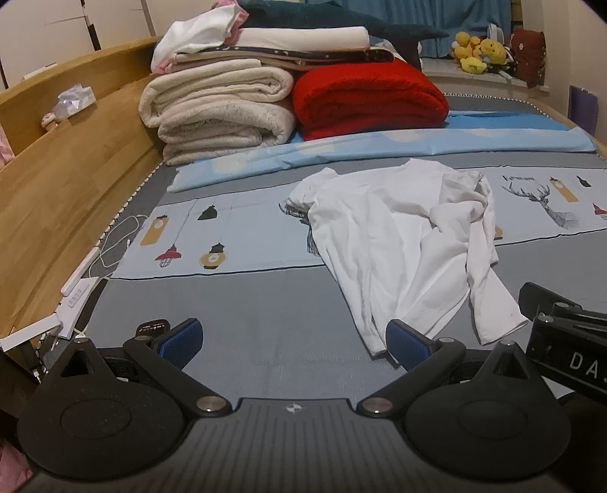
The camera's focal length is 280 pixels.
Camera distance of point (512, 281) in centimetres? Number only.
39.7
between point (526, 333) and point (115, 457) which is further from camera
point (526, 333)
Is point (217, 151) nearer to the camera than point (346, 266), or the other way round?
point (346, 266)
How much more depth does point (152, 100) have than point (293, 205) in centimetres? Number only.
22.4
Can you estimate how far point (346, 266) is from point (115, 457) in centimetres? Number only.
46.9
Could you tell me how far apart point (526, 333) and point (512, 281) really are in centimetres? Number only.
11.1
What's the spatial distance between point (217, 151) and point (152, 100) in centimetres? Number only.
36.3
